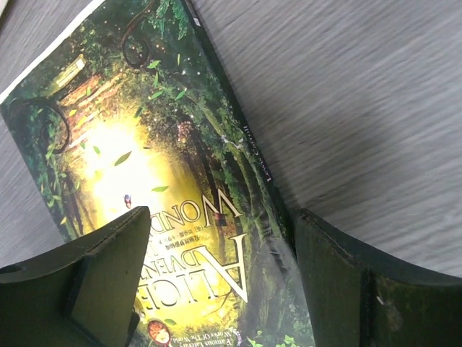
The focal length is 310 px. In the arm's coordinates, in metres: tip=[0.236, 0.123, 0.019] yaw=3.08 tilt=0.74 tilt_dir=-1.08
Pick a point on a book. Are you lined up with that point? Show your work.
Book: at (120, 108)
Where the gripper would land if it went straight down: (222, 213)
Error right in the image ≈ -0.059 m
Error up in the image ≈ 0.048 m
Image right, in the arm's axes = (cos(yaw), sin(yaw)) = (cos(3.08), sin(3.08)) = (-0.998, 0.062)
Image up, in the arm's axes = (-sin(yaw), cos(yaw)) = (-0.062, -0.998)
Move = error right · image right + error up · image up = -0.059 · (-0.998, 0.062) + 0.048 · (-0.062, -0.998) = (0.056, -0.052) m
New position = tip + move = (0.236, 0.123) + (0.056, -0.052) = (0.292, 0.071) m
Distance to move = √(0.056² + (-0.052)²) = 0.076 m
Lined up (within 0.02 m)? 0.076 ≥ 0.02, so no
